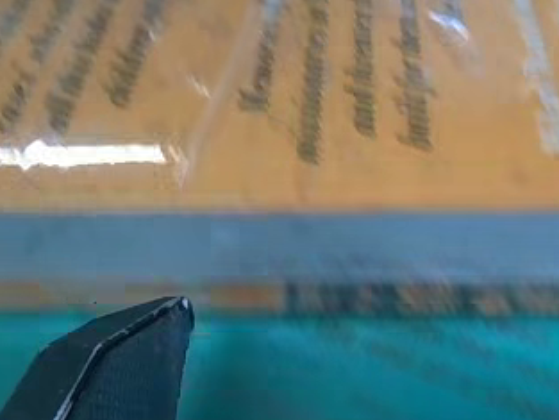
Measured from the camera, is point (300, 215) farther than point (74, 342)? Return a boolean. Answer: true
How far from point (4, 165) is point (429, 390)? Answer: Around 75 mm.
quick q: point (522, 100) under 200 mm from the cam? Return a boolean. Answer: true
